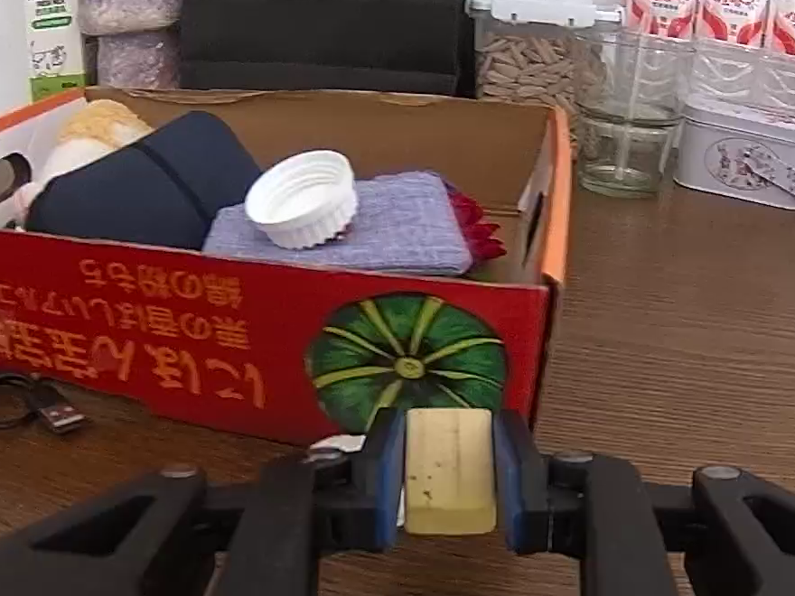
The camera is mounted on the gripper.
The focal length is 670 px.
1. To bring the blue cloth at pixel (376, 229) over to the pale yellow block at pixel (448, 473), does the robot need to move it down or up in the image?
Down.
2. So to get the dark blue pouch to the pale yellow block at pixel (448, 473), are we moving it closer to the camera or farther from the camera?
Closer.
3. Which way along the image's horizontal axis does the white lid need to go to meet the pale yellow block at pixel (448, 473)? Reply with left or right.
Right.
